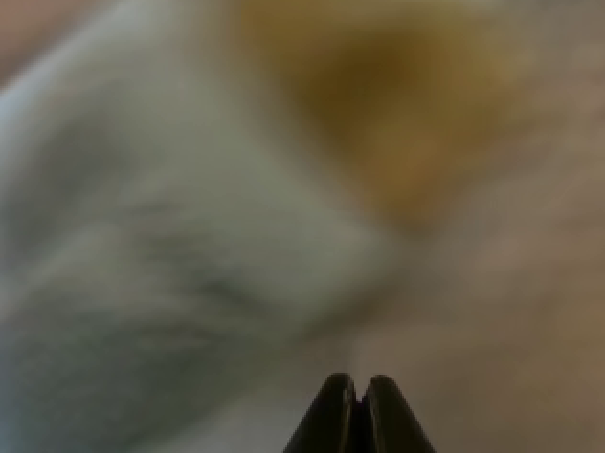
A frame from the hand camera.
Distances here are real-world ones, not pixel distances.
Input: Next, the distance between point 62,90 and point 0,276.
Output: ~1.3 inches.
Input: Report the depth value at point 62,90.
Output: ~4.2 inches.
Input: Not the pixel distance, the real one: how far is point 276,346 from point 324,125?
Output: ~1.6 inches.
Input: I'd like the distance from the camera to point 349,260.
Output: ~4.5 inches.
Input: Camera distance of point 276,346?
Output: ~4.6 inches.
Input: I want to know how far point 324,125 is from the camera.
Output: ~4.3 inches.
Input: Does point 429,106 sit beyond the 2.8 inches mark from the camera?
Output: Yep.
